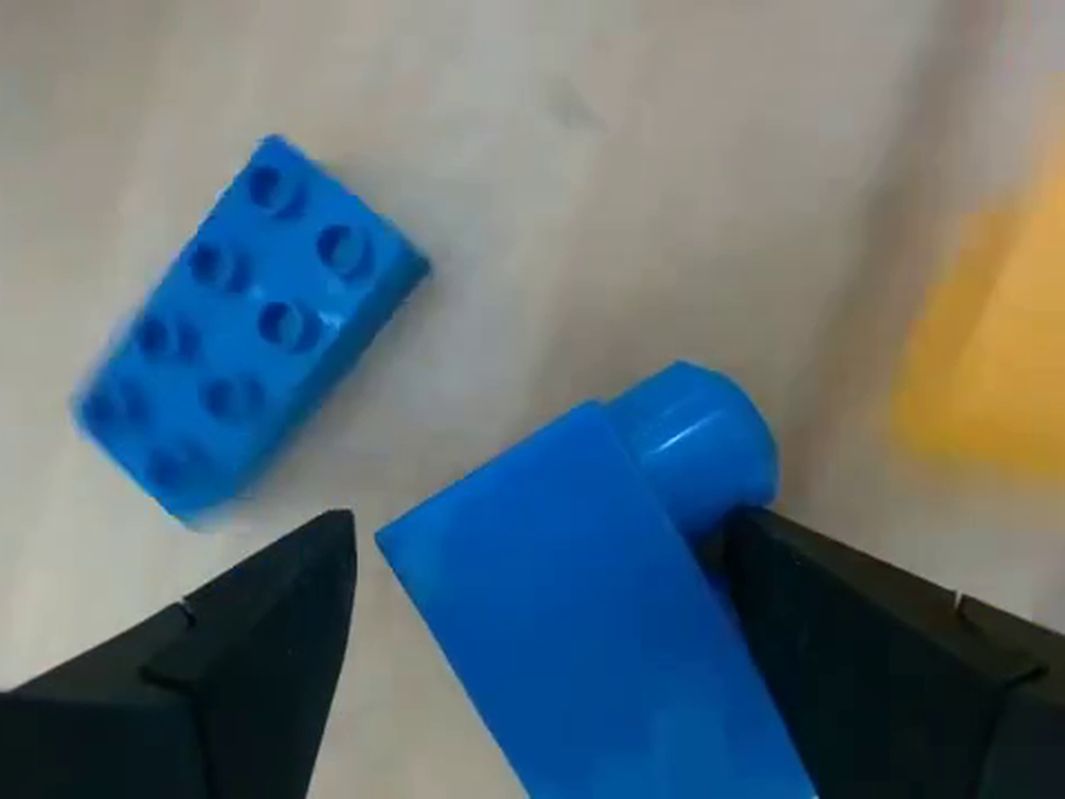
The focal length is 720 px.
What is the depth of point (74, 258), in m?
0.14
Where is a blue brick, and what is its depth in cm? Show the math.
Pixel: (293, 274)
Endpoints: (129, 473), (354, 195)
Size in the image = √((354 - 129)² + (473 - 195)²) = 358 px
Actual size ≈ 6.3 cm
Depth = focal length × actual size / size in the image = 720 × 6.3 / 358 = 12.7 cm
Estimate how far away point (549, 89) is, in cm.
12.0
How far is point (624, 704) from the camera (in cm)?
10.2
